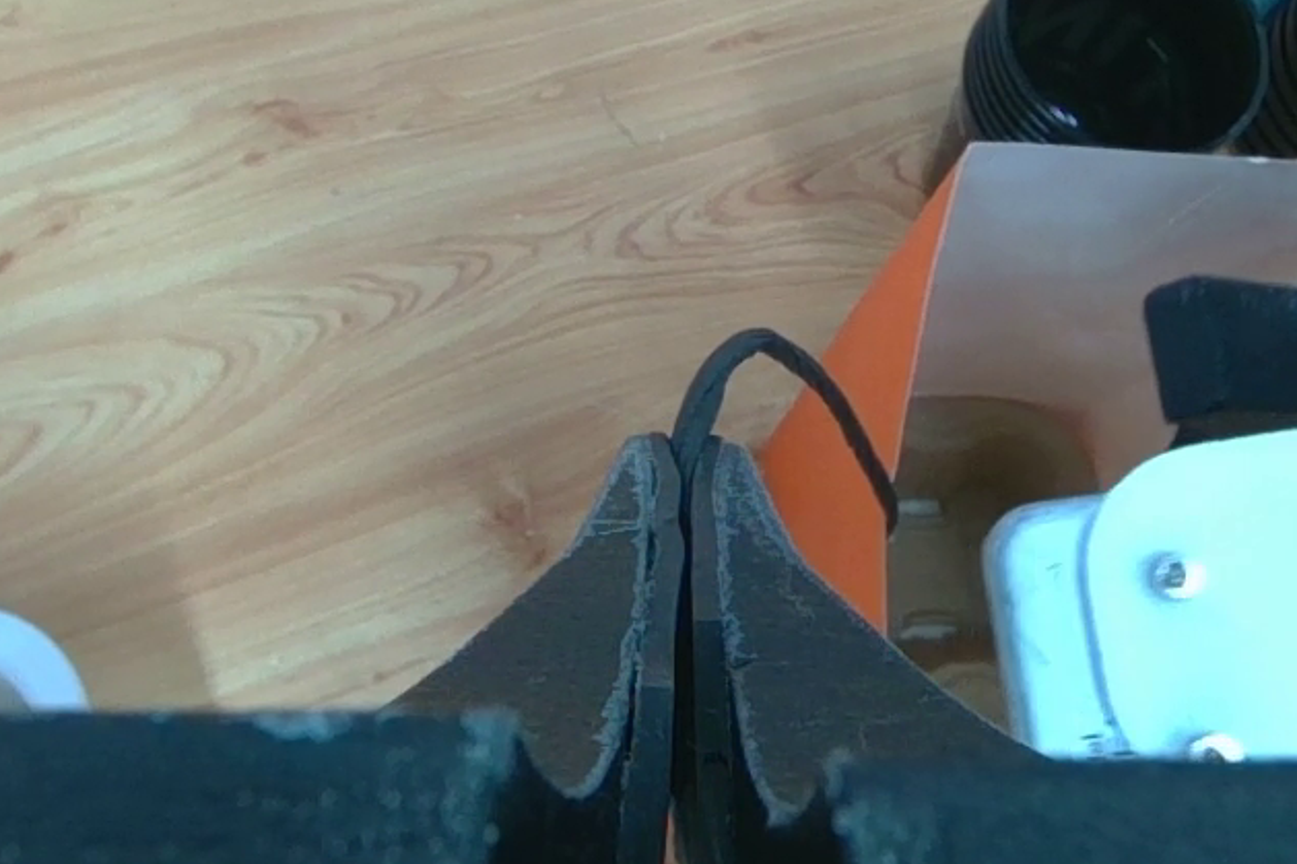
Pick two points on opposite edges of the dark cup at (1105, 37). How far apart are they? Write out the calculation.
Actual size ≈ 9.5 cm
Edges: (965, 54), (1256, 20)
Size in pixels = √((1256 - 965)² + (54 - 20)²) = 293 px
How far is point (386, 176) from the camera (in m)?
0.513
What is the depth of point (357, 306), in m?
0.496
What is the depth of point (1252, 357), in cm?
21.7
